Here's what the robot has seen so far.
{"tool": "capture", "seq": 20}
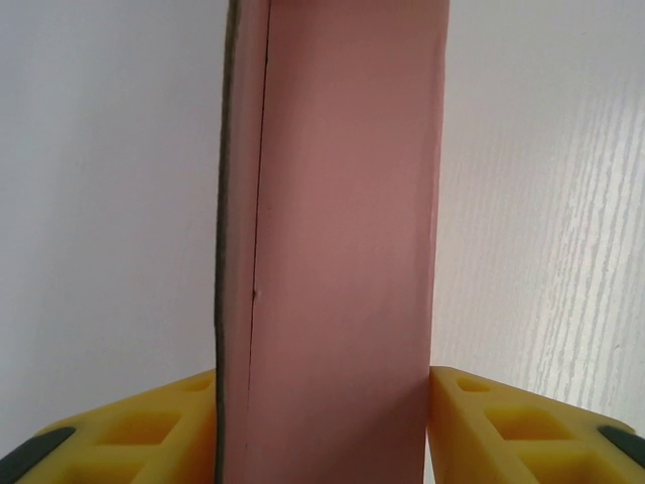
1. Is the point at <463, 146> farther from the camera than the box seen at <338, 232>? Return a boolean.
True
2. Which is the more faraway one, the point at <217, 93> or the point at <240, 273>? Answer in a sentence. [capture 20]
The farther one is the point at <217, 93>.
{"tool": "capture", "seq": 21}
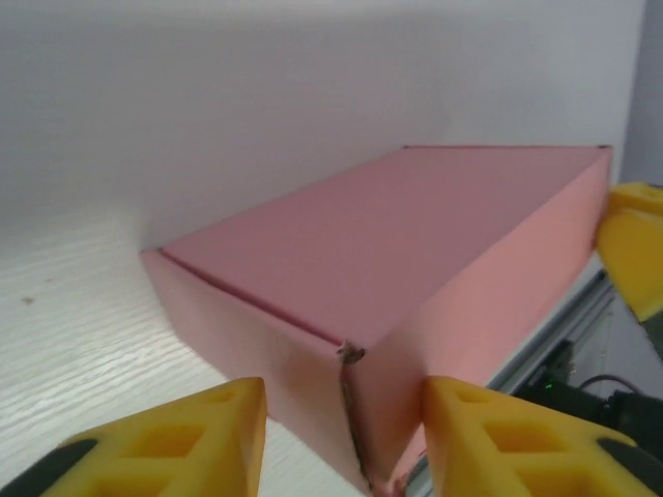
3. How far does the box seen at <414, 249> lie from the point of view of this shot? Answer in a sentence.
It's about 106 mm away.
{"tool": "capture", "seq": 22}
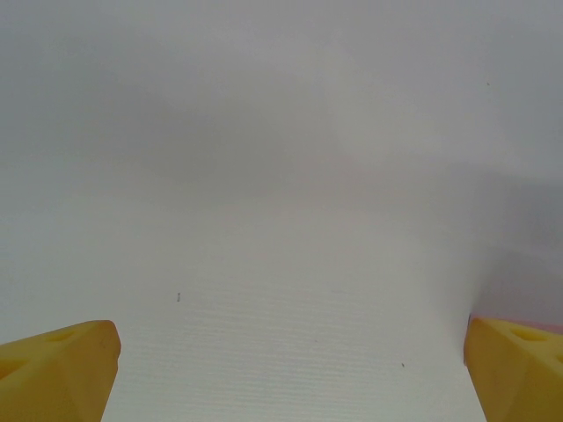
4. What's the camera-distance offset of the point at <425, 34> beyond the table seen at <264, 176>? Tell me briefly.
79 mm behind.
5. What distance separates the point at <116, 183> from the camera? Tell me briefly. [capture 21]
Estimated at 129 mm.
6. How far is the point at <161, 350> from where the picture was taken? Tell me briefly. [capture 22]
Maybe 215 mm.
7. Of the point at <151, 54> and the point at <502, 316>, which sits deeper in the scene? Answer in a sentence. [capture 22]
The point at <502, 316> is further.
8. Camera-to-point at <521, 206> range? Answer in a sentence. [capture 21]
Its depth is about 117 mm.
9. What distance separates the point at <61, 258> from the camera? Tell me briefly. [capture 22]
209 mm or so.
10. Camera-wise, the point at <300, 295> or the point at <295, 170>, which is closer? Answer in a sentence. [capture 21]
That's the point at <300, 295>.
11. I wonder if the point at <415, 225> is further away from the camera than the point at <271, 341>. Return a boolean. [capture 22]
True
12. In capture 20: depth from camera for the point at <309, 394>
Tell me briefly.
Roughly 82 mm from the viewpoint.
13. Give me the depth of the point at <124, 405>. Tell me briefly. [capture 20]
Looks like 72 mm.
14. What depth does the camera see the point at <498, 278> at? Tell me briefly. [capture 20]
177 mm.
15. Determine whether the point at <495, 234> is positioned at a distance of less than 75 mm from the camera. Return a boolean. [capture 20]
False
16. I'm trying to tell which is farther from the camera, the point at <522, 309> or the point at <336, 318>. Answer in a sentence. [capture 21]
The point at <522, 309>, it's more distant.
